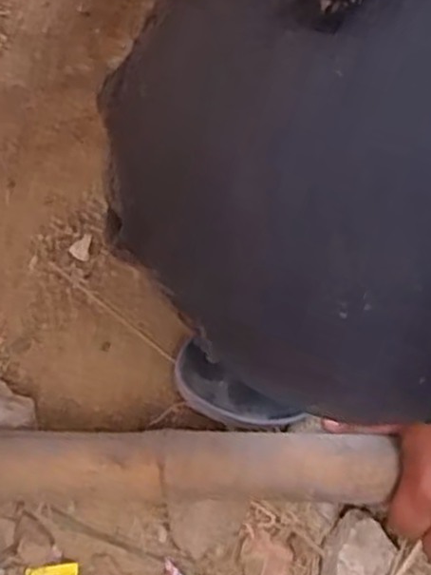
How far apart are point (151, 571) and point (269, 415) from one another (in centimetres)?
14.1

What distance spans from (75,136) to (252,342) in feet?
1.565

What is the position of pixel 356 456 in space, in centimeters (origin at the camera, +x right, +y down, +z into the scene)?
(8.7, 10.3, 47.9)

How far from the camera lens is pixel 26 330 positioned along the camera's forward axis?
612mm

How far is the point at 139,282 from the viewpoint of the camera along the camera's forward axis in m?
0.621

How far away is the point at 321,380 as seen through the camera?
20.5 centimetres

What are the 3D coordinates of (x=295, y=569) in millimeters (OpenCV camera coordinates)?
(57, 198, 552)

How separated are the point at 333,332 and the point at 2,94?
54.3 centimetres

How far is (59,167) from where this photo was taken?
0.634m

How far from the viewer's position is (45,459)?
493 mm

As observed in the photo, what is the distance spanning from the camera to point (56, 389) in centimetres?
60.1

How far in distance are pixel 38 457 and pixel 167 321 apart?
160 millimetres

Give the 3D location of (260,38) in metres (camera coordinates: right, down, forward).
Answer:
(0.011, -0.059, 0.176)

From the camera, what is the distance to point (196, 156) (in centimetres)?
17.9

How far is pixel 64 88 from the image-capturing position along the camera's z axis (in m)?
0.649

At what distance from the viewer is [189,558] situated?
0.567 meters

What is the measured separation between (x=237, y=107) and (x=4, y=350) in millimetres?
474

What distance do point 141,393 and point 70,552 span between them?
4.85 inches
